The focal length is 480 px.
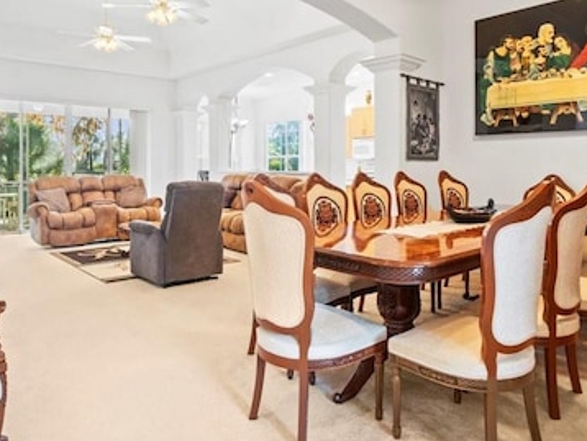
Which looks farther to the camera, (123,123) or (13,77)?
(123,123)

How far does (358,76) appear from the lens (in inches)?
380

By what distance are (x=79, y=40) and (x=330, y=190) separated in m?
7.22

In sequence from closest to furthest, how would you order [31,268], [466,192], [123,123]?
[466,192] < [31,268] < [123,123]

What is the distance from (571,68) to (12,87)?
831cm

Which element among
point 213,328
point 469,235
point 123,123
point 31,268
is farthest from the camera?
point 123,123

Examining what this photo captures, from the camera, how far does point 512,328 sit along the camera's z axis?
1.86 m

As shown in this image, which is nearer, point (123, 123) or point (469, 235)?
point (469, 235)

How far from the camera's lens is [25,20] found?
25.7ft

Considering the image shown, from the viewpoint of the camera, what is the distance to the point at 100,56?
29.0ft

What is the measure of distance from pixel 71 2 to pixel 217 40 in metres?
2.31

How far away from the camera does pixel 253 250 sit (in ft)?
7.35

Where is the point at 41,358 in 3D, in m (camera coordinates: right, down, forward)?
(-1.52, 0.81, 3.17)

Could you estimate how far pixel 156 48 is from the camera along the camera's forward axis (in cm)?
939

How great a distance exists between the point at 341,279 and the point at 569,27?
3280 mm

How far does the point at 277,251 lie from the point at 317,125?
16.9ft

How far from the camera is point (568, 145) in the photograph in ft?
14.3

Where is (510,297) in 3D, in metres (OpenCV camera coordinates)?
(0.82, 0.28, 1.83)

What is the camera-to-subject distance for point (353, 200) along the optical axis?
3.54 m

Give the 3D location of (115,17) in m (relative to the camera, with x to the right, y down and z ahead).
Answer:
(-2.97, -3.44, 7.91)

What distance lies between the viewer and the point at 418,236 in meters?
2.67

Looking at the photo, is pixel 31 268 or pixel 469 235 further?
pixel 31 268

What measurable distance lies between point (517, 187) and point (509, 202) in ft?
0.56
